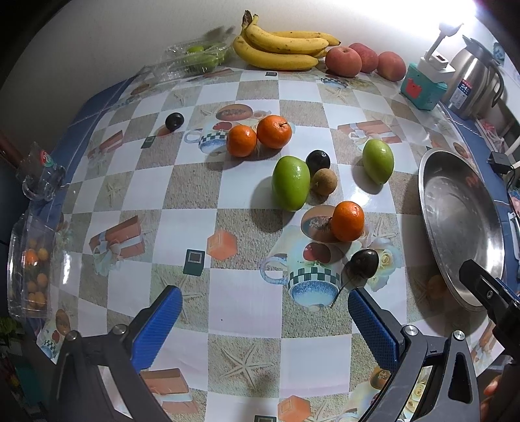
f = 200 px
Question: How far off is the brown round fruit located at (324, 183) from the dark fruit located at (363, 264) in cm? Round it. Format: JSON
Answer: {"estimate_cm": 8}

Question: Which of these is closer to the viewer: the brown round fruit located at (324, 183) or the dark fruit located at (363, 264)? Format: JSON
Answer: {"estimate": "dark fruit"}

Question: Check whether the brown round fruit located at (324, 183) measures more than 4 centimetres from side to side. Format: JSON
Answer: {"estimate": false}

